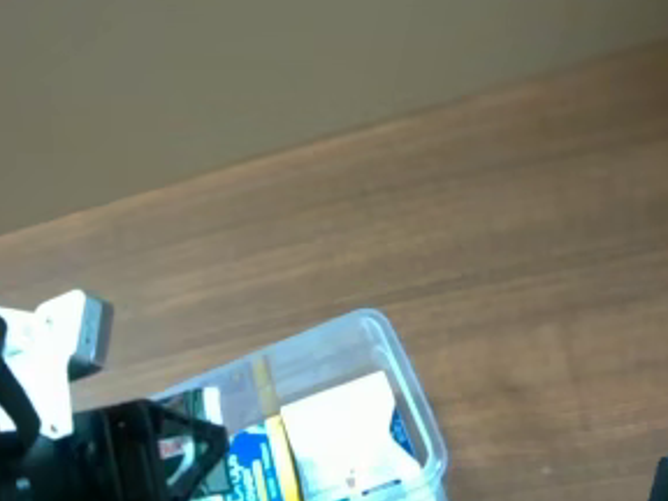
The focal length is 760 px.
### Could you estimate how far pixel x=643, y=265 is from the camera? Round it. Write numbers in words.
Fifty-nine centimetres

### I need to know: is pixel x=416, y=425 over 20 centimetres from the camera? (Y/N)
Y

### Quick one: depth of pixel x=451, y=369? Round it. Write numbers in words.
Fifty-eight centimetres

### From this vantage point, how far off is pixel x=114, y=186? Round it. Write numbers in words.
Eighty-two centimetres

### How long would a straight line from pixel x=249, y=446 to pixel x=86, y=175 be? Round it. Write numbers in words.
Forty centimetres

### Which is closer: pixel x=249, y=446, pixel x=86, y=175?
Pixel x=249, y=446

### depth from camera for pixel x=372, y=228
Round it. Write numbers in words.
Sixty-nine centimetres

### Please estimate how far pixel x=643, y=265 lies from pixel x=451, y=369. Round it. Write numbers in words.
Seventeen centimetres

